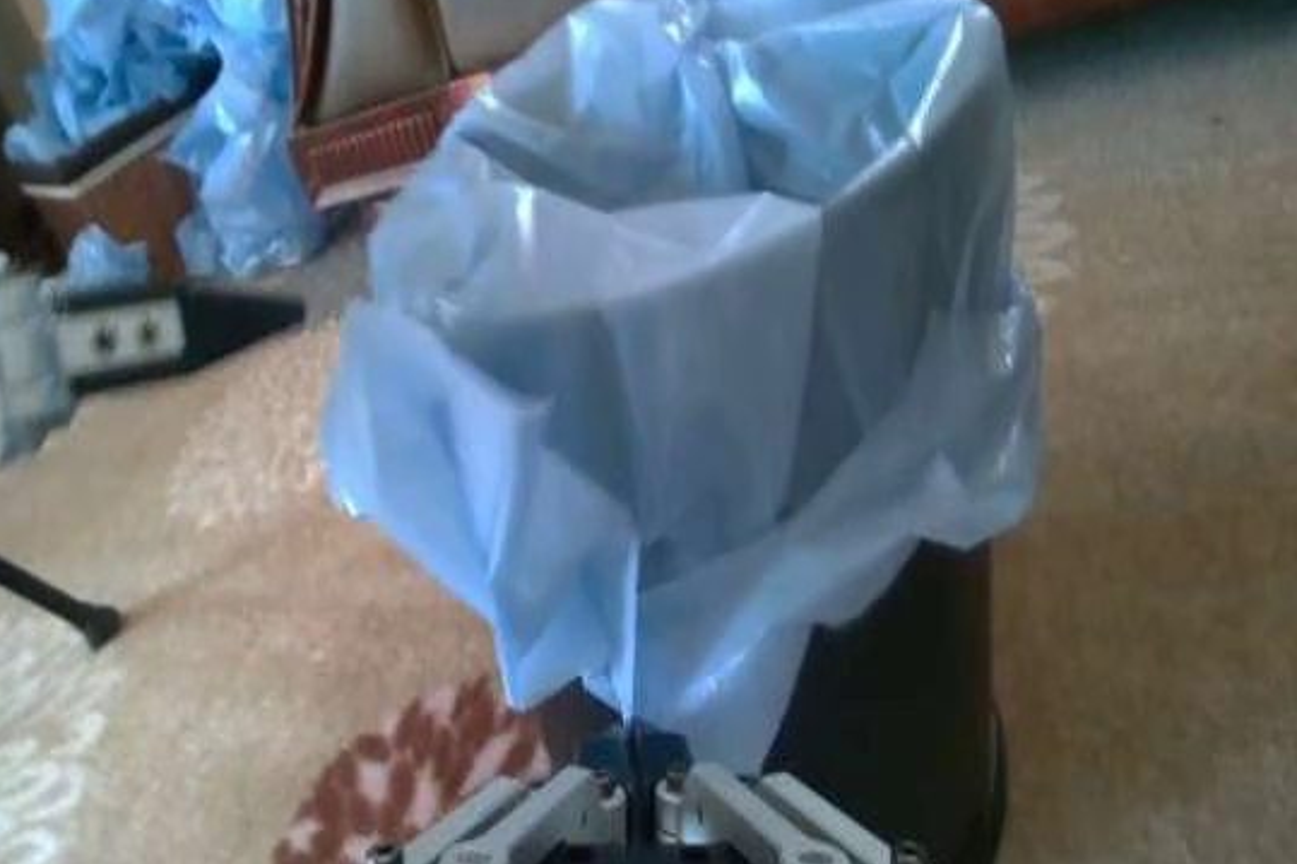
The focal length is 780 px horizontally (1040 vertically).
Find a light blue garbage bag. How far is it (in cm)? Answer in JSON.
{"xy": [691, 352], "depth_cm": 19.9}
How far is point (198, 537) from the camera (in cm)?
77.8
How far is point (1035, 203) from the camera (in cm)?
67.0
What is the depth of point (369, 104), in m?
0.986
